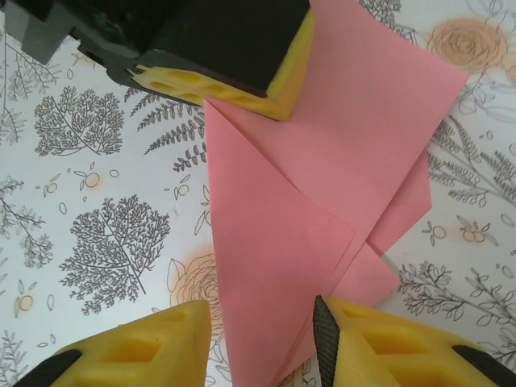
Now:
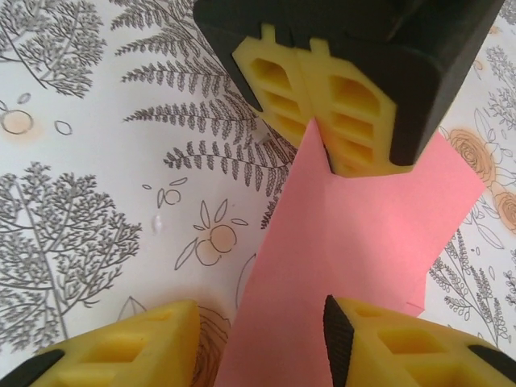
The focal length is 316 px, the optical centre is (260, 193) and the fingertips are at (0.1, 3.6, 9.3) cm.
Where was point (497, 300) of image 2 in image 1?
out of view
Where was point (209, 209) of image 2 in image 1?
[208, 189]
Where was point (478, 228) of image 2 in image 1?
[487, 112]
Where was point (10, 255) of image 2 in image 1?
[106, 252]
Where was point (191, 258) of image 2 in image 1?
[204, 225]
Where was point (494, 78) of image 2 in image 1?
out of view
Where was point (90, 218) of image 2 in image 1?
[139, 219]
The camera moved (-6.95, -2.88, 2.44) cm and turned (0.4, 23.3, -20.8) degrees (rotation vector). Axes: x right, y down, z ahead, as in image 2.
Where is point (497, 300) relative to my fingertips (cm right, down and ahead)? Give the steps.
Match in image 1: out of view, so can't triangulate
Depth ~ 16.2 cm
Right of the camera ~ 12.3 cm
Down from the camera ~ 5.6 cm
From the fingertips = (right, down, depth) - fingertips = (12.3, 5.6, 16.2) - (0.1, 3.6, 9.3) = (12.2, 2.0, 6.9) cm
Between the fingers? no
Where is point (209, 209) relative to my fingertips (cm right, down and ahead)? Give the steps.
Match in image 1: (208, 189)
Lens distortion: small
Without the rotation = (208, 189) rotated by (-0.4, -23.3, 20.8) degrees = (67, 143)
Shift in x = 67 - 209 = -142 px
Pixels from centre = 67 - 260 = -193 px
Depth = (focal length * move right - pixels from centre * move ahead) / shift = (316 * (-6.95) - (-193) * 2.44) / (-142) = (-2196.2 - (-470.92)) / (-142) = -1725.28 / (-142) = 12.1 cm
Right of the camera = (x - centre x) * depth / focal length = (209 - 260) * 12.1 / 316 = -2.0 cm
Down from the camera = (y - centre y) * depth / focal length = (209 - 193) * 12.1 / 316 = 0.6 cm
From the fingertips = (right, down, depth) - fingertips = (-2.0, 0.6, 12.1) - (0.1, 3.6, 9.3) = (-2.1, -3.0, 2.8) cm
Between the fingers? no
